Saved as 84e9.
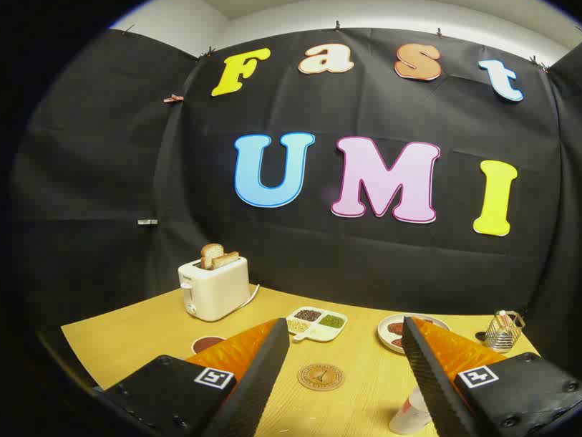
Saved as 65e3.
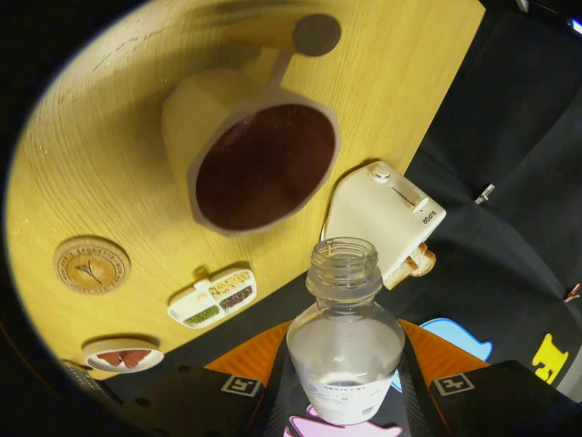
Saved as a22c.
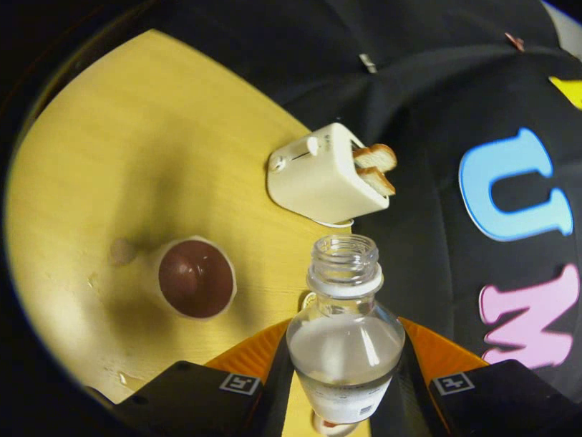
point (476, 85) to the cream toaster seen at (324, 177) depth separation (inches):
5
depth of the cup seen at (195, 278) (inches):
9
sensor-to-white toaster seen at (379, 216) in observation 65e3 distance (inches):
12
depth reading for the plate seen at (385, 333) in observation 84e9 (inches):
20
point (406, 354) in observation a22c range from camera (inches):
3
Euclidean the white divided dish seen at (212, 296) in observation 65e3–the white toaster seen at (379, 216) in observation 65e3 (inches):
11
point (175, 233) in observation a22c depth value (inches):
11
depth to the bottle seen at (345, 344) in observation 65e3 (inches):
4
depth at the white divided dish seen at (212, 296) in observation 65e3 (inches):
13
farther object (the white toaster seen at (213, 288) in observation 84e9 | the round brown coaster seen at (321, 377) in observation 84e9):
white toaster
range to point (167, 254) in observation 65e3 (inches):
10
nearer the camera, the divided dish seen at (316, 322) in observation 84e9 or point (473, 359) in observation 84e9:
point (473, 359) in observation 84e9
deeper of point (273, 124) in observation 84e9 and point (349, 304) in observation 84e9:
point (273, 124) in observation 84e9
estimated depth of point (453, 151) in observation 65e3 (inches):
30
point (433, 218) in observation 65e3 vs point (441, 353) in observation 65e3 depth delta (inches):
8
